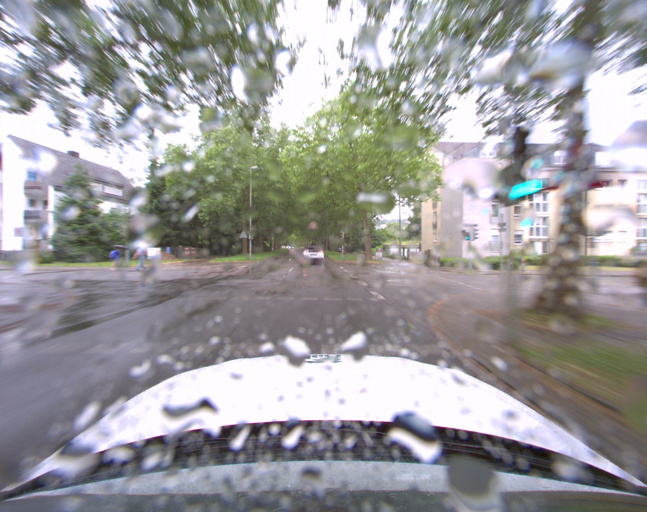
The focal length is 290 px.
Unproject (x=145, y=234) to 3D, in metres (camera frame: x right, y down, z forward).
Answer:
(-21.08, -2.49, 33.20)

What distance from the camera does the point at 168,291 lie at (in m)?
9.72

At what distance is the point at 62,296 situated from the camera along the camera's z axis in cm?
899

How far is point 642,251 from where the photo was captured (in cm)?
2759

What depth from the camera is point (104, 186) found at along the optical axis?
109 ft

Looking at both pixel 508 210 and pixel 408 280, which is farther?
pixel 408 280

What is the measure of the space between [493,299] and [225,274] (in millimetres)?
12419

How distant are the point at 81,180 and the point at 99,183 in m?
6.61

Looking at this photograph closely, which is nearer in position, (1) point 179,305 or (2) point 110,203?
(1) point 179,305

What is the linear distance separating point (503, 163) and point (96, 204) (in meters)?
34.0

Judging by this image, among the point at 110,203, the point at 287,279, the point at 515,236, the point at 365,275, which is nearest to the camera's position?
the point at 515,236

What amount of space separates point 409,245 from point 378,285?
49.6 m

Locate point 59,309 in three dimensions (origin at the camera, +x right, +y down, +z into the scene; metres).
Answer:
(-6.60, 1.31, 7.00)

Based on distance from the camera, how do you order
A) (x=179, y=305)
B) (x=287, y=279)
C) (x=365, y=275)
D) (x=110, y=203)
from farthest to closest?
1. (x=110, y=203)
2. (x=365, y=275)
3. (x=287, y=279)
4. (x=179, y=305)

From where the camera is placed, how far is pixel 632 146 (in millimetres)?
3823

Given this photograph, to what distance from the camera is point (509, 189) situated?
14.7 ft

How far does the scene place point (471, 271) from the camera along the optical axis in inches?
800

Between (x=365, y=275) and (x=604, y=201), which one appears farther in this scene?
(x=604, y=201)

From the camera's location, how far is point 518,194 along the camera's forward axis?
4421 mm

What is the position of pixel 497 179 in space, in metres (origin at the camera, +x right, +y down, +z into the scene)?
(2.71, -1.19, 4.56)

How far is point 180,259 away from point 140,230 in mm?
5556

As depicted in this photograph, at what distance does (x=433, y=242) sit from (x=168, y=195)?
33791 millimetres

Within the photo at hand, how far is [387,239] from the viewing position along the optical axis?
2813 inches
